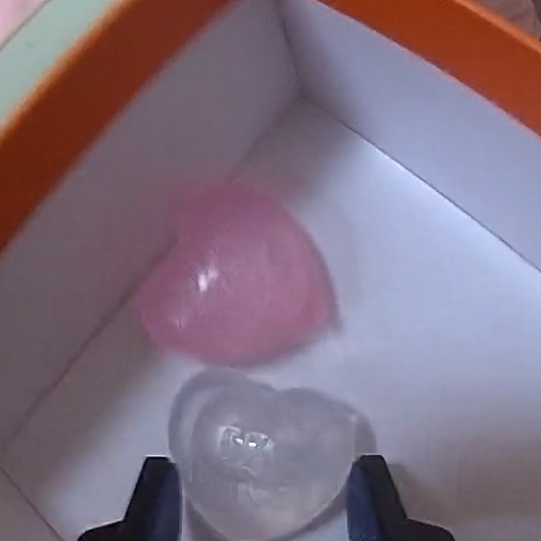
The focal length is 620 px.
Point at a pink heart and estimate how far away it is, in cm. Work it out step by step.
Location: (243, 282)
Edge pixels: (204, 360), (285, 209)
Span in pixels = √((285 − 204)² + (360 − 209)²) = 171 px
True span ≈ 3.7 cm
Depth = focal length × true span ÷ span in pixels = 620 × 3.7 ÷ 171 = 13.4 cm
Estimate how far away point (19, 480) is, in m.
0.13
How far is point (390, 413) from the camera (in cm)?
12.5
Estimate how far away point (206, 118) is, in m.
0.12
